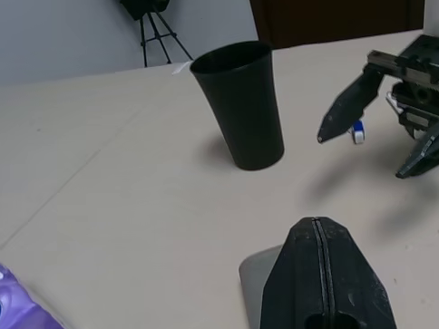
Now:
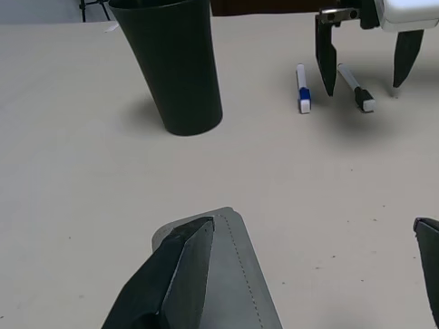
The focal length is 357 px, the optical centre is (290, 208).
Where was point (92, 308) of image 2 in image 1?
[193, 327]
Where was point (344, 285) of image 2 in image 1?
[404, 306]
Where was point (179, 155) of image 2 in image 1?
[249, 190]
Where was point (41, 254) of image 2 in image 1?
[147, 281]
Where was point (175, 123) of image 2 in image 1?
[244, 161]
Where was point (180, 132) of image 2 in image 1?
[248, 167]
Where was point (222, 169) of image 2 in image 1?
[289, 202]
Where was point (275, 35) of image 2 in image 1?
[325, 66]
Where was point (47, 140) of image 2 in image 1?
[138, 180]
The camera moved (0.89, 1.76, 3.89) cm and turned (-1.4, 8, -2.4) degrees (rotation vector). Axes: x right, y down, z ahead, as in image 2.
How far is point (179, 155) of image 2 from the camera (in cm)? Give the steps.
Match in image 1: (249, 190)
Lens distortion: small
Without the rotation = (249, 190) rotated by (1.4, -8, 2.4) degrees = (198, 178)
Shift in y = 178 - 155 = 23 px
Pixels from centre = 178 - 208 = -30 px
Depth = (focal length × move down - pixels from centre × move ahead) / shift = (357 × 1.76 - (-30) × 3.89) / 23 = (628.32 - (-116.7)) / 23 = 745.02 / 23 = 32.4 cm
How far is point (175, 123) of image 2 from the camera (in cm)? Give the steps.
Match in image 1: (244, 161)
Lens distortion: small
Without the rotation = (244, 161) rotated by (1.4, -8, 2.4) degrees = (194, 148)
Shift in y = 148 - 123 = 25 px
Pixels from centre = 148 - 208 = -60 px
Depth = (focal length × move down - pixels from centre × move ahead) / shift = (357 × 1.76 - (-60) × 3.89) / 25 = (628.32 - (-233.4)) / 25 = 861.72 / 25 = 34.5 cm
